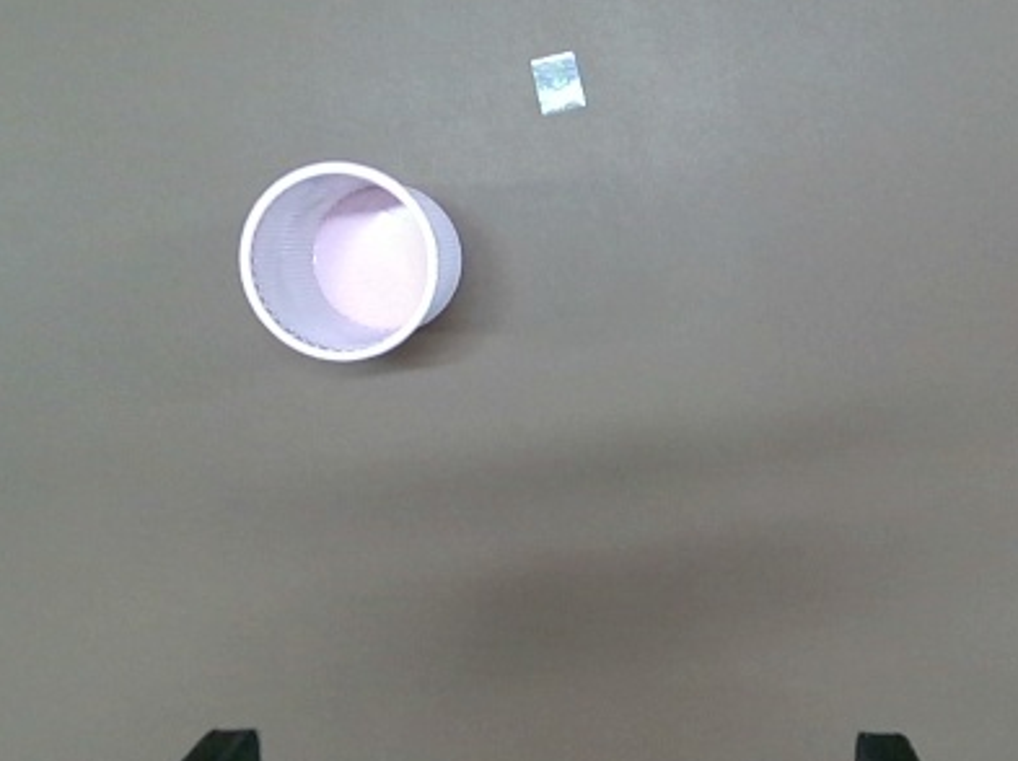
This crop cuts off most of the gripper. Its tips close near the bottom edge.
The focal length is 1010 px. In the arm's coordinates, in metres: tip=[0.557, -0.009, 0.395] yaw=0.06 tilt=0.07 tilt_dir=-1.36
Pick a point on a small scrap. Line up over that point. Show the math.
Small scrap: at (555, 84)
Going straight down, the gripper lands at: (598, 375)
Error right in the picture ~ -0.020 m
Error up in the picture ~ 0.157 m
Picture right, in the arm's axes = (cos(yaw), sin(yaw)) = (cos(0.06), sin(0.06)) = (0.998, 0.060)
Picture up, in the arm's axes = (-sin(yaw), cos(yaw)) = (-0.060, 0.998)
Move = error right * picture right + error up * picture up = -0.020 * (0.998, 0.060) + 0.157 * (-0.060, 0.998) = (-0.029, 0.155) m
Goal = tip + move = (0.557, -0.009) + (-0.029, 0.155) = (0.528, 0.146) m
Distance to move = sqrt((-0.029)**2 + 0.155**2) = 0.158 m
Lined up before the move (within 0.02 m)? 0.158 >= 0.02, so no
